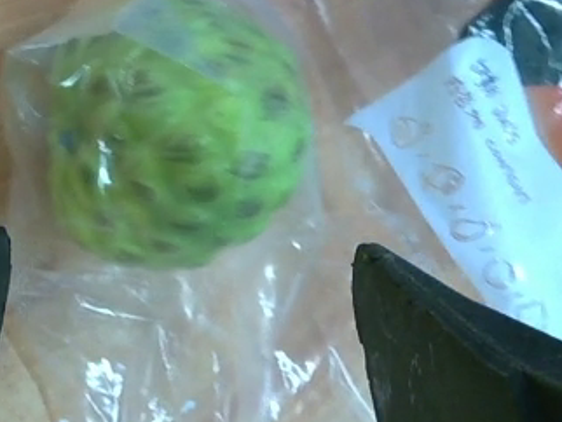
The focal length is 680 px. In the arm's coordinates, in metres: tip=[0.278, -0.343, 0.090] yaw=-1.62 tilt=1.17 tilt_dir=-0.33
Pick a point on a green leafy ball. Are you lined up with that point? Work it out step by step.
Green leafy ball: pixel (180, 114)
Spot straight below the gripper: (100, 261)
Offset right in the picture ~ 0.001 m
Offset up in the picture ~ 0.032 m
Picture right, in the arm's axes = (cos(yaw), sin(yaw)) = (cos(-1.62), sin(-1.62)) = (-0.049, -0.999)
Picture up, in the arm's axes = (-sin(yaw), cos(yaw)) = (0.999, -0.049)
Move = offset right * picture right + offset up * picture up = 0.001 * (-0.049, -0.999) + 0.032 * (0.999, -0.049) = (0.032, -0.003) m
Goal = tip + move = (0.278, -0.343) + (0.032, -0.003) = (0.310, -0.346) m
Distance to move = sqrt(0.032**2 + (-0.003)**2) = 0.032 m
Lined up (within 0.02 m)? 0.032 >= 0.02, so no
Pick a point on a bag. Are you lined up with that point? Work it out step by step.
Bag: pixel (231, 53)
Spot straight below the gripper: (100, 261)
Offset right in the picture ~ 0.016 m
Offset up in the picture ~ 0.050 m
Picture right, in the arm's axes = (cos(yaw), sin(yaw)) = (cos(-1.62), sin(-1.62)) = (-0.049, -0.999)
Picture up, in the arm's axes = (-sin(yaw), cos(yaw)) = (0.999, -0.049)
Move = offset right * picture right + offset up * picture up = 0.016 * (-0.049, -0.999) + 0.050 * (0.999, -0.049) = (0.049, -0.018) m
Goal = tip + move = (0.278, -0.343) + (0.049, -0.018) = (0.327, -0.361) m
Distance to move = sqrt(0.049**2 + (-0.018)**2) = 0.052 m
Lined up (within 0.02 m)? 0.052 >= 0.02, so no
